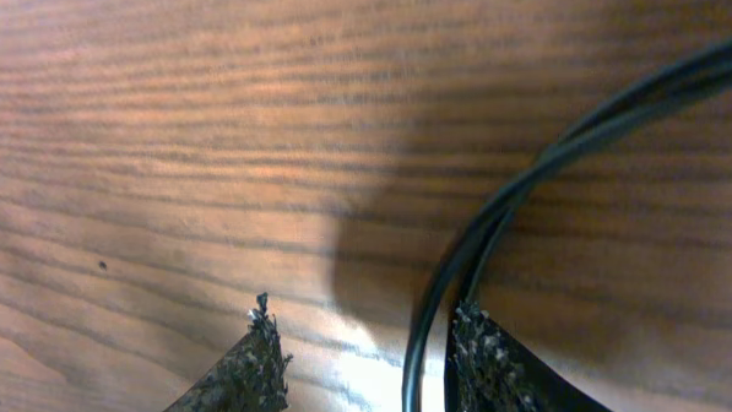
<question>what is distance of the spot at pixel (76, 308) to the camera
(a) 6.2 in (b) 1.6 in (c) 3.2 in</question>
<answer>a</answer>
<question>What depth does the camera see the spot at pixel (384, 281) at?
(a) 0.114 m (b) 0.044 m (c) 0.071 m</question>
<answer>a</answer>
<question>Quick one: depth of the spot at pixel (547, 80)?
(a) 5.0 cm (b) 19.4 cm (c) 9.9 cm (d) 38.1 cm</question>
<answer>c</answer>
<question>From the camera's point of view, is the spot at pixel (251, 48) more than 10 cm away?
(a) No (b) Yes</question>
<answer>b</answer>
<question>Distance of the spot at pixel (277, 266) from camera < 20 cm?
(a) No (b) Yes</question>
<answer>b</answer>
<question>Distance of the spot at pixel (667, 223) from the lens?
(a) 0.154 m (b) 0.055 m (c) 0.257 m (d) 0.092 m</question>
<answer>d</answer>
